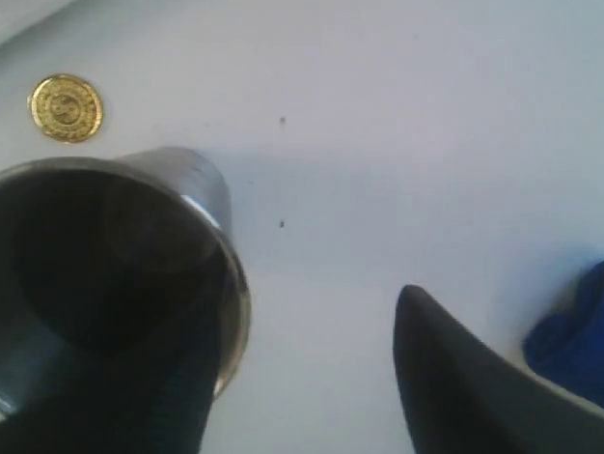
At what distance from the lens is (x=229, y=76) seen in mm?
238

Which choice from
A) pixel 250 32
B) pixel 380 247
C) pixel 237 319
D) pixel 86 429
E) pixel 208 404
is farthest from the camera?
pixel 380 247

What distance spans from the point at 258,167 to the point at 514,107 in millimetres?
142

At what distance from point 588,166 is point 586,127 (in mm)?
22

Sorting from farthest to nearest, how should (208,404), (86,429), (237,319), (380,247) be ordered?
(380,247)
(237,319)
(208,404)
(86,429)

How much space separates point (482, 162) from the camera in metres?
0.26

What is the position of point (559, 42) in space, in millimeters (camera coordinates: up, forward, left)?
(97, 250, -136)

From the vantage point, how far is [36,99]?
23.3 cm

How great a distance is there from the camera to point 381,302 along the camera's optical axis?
27.7cm

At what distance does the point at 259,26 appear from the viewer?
234 millimetres

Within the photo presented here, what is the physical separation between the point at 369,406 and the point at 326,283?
0.274 feet

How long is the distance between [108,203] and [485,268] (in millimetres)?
209

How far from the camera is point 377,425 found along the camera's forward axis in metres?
0.30

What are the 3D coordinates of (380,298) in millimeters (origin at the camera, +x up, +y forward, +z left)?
(-41, 276, -45)

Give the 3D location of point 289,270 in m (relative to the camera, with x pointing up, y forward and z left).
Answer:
(-0.025, 0.268, 0.007)

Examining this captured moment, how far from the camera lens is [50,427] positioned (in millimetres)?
64

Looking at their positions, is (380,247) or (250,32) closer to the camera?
(250,32)

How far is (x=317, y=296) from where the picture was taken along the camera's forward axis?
0.895 ft

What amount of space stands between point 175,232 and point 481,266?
17.4 centimetres

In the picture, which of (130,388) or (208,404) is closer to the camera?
(130,388)

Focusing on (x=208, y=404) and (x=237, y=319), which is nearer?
(x=208, y=404)

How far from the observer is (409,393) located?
0.359ft

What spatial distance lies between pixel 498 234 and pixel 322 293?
0.10 m
